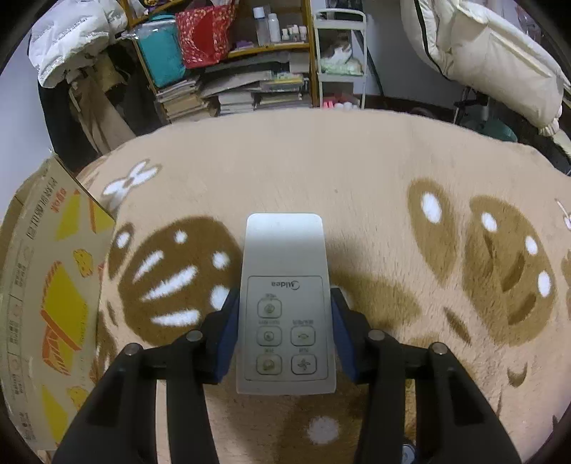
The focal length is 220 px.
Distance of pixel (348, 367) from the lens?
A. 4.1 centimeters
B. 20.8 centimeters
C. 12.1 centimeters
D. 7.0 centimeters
D.
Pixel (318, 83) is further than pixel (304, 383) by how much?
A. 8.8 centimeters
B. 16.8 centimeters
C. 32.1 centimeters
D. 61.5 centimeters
D.
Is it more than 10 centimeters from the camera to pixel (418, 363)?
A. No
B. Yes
A.
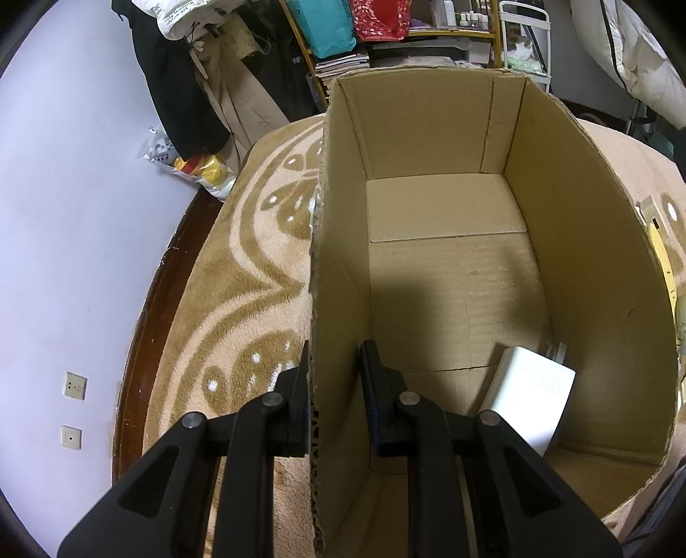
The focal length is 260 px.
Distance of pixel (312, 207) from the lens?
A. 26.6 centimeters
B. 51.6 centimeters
A.
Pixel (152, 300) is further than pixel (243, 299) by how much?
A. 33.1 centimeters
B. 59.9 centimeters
B.
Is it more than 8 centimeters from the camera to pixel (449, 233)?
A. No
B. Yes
B.
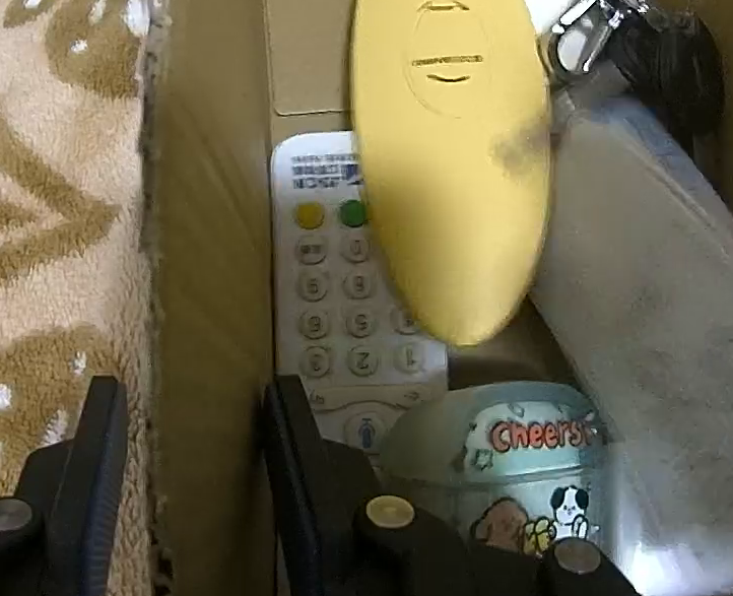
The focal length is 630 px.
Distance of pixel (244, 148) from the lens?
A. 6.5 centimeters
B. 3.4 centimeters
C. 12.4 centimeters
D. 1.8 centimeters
C.
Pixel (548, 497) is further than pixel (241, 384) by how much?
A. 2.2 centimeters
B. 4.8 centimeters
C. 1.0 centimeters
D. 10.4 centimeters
A.
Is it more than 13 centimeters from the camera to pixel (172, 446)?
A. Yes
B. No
B.
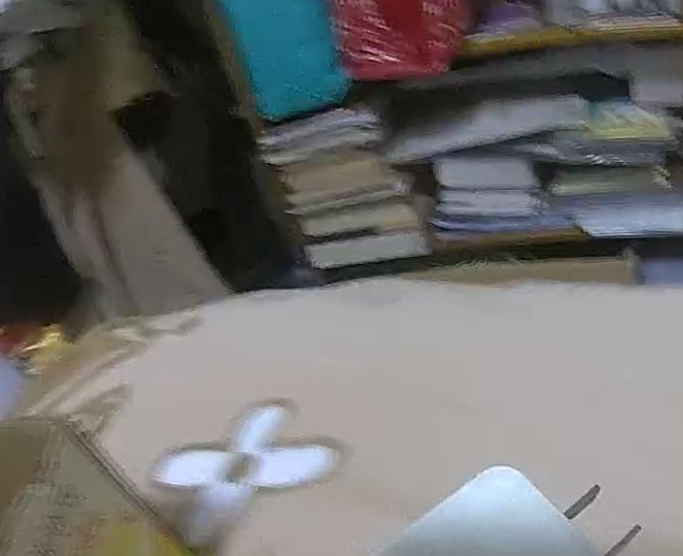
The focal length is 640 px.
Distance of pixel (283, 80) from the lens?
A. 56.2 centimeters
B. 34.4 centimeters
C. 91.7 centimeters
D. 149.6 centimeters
C.
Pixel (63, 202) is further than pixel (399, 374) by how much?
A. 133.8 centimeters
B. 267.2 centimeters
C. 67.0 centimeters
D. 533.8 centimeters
C.
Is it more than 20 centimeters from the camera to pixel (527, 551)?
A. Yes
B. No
B.
